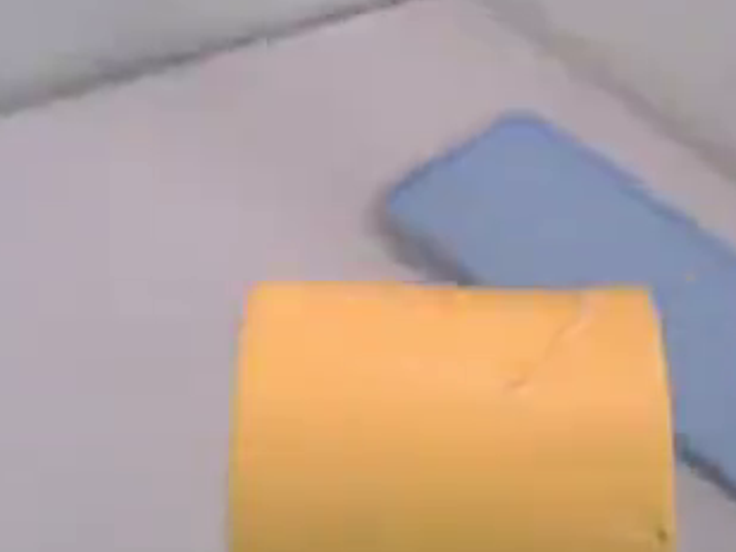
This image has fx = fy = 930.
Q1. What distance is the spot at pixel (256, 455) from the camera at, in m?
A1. 0.066

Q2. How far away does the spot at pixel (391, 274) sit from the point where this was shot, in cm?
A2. 59.0

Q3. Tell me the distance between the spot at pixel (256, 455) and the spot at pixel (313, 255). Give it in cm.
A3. 51.0

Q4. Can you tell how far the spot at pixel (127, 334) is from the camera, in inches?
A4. 18.6

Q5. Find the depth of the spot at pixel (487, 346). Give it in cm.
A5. 6.9

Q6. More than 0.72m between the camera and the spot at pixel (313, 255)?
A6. Nope

